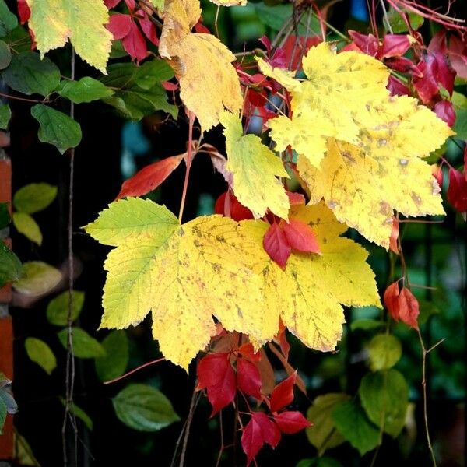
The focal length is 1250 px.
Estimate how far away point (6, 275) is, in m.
0.932
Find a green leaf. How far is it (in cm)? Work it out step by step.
Location: (385, 399)
Edge pixels: (378, 371), (395, 437)
Size in the image = √((395 - 378)² + (437 - 371)²) = 68 px
Physical size ≈ 6.9 cm
Depth = focal length × physical size / size in the image = 1250 × 6.9 / 68 = 126.8 cm
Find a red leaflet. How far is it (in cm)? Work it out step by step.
Location: (149, 177)
Edge pixels: (116, 198), (183, 156)
Size in the image = √((183 - 116)² + (198 - 156)²) = 79 px
Physical size ≈ 5.8 cm
Depth = focal length × physical size / size in the image = 1250 × 5.8 / 79 = 91.8 cm
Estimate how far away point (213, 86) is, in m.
0.828
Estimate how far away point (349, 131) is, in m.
0.831
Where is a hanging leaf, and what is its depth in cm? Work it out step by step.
Location: (144, 408)
Edge pixels: (113, 398), (179, 419)
Size in the image = √((179 - 113)² + (419 - 398)²) = 69 px
Physical size ≈ 6.9 cm
Depth = focal length × physical size / size in the image = 1250 × 6.9 / 69 = 125.0 cm
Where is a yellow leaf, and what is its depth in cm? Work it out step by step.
Location: (254, 170)
Edge pixels: (224, 112), (282, 218)
Size in the image = √((282 - 224)² + (218 - 112)²) = 121 px
Physical size ≈ 7.9 cm
Depth = focal length × physical size / size in the image = 1250 × 7.9 / 121 = 81.6 cm
